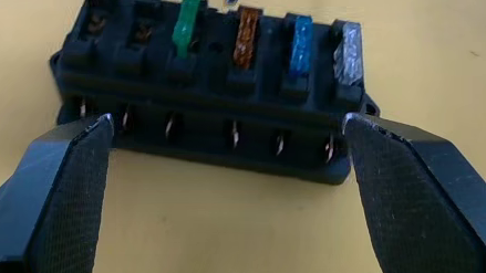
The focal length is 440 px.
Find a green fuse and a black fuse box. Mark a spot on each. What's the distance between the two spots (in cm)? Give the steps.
Green fuse: at (183, 31), depth ≈ 12.9 cm
Black fuse box: at (198, 106), depth ≈ 13.1 cm
Difference in the image plane ≈ 2.3 cm
Depth difference = 13.1 - 12.9 = 0.2 cm
Total distance = sqrt(difference in the image plane^2 + depth difference^2) = sqrt(2.3^2 + 0.2^2) = 2.3 cm
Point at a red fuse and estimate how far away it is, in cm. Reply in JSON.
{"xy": [249, 14], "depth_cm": 13.4}
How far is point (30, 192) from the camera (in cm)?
6.4
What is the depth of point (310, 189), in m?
0.141
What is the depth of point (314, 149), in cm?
13.5
